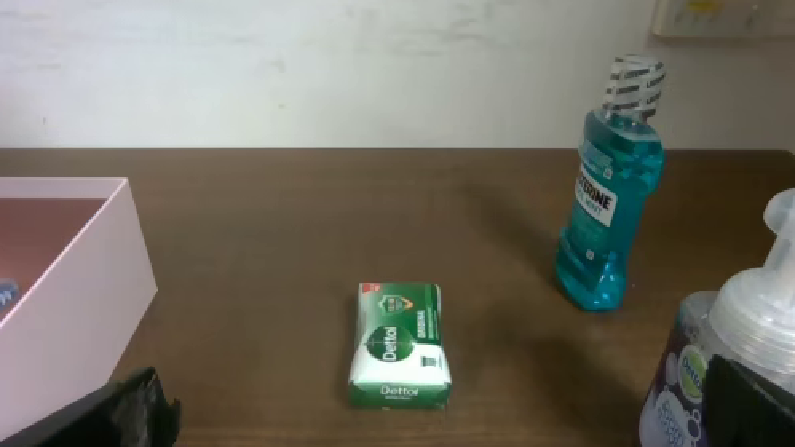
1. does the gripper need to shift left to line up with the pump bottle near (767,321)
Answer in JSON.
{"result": false}
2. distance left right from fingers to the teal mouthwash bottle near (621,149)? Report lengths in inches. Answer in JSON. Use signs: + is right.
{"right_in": 5.1}
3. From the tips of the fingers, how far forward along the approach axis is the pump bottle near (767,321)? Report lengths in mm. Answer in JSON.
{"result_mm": 87}
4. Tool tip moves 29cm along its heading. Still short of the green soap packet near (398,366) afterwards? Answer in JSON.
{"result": false}
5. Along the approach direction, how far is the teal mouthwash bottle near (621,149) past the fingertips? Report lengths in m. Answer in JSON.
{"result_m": 0.243}
